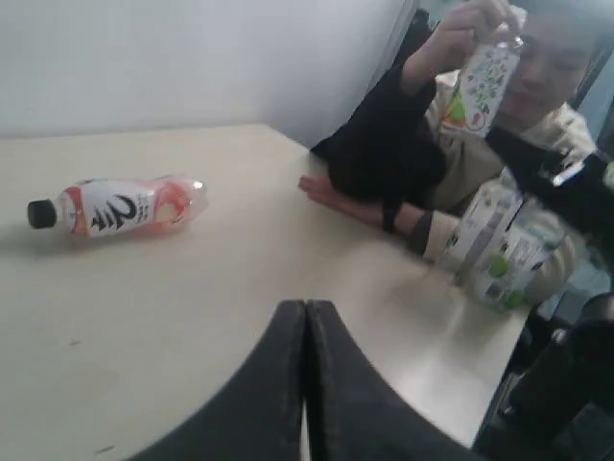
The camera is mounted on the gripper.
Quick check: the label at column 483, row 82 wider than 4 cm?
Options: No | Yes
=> Yes
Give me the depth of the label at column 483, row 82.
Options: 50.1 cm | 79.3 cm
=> 50.1 cm
